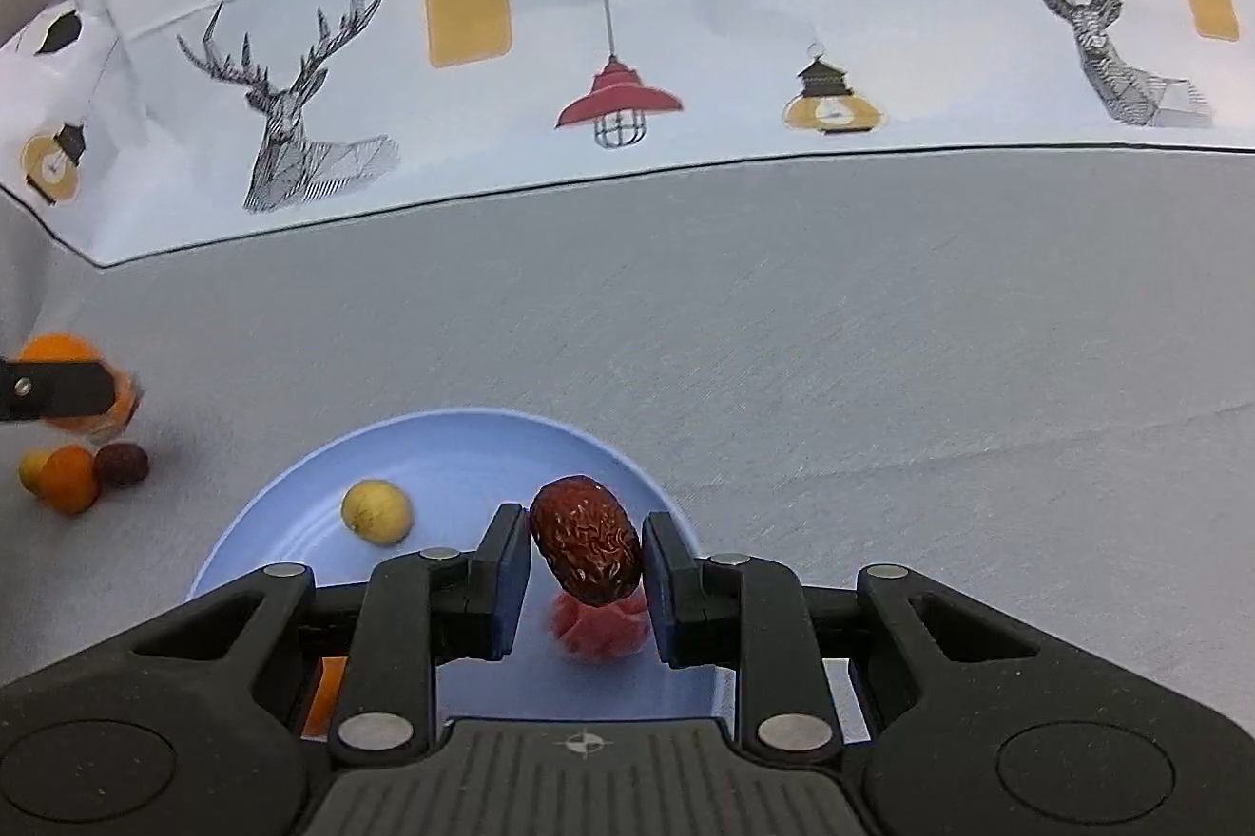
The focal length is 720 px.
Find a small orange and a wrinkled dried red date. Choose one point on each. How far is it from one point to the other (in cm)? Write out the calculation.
Small orange: at (67, 484), depth ~ 29.8 cm
Wrinkled dried red date: at (580, 526), depth ~ 14.0 cm
Offset across the image ~ 27.2 cm
Depth offset = 29.8 - 14.0 = 15.8 cm
Distance = sqrt(offset across the image**2 + depth offset**2) = sqrt(27.2**2 + 15.8**2) = 31.5 cm
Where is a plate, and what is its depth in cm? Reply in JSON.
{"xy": [463, 462], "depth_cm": 27.8}
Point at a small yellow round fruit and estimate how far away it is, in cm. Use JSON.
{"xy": [374, 509], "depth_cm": 25.7}
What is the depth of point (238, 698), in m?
0.058
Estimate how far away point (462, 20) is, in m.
0.464
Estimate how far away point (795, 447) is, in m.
0.270
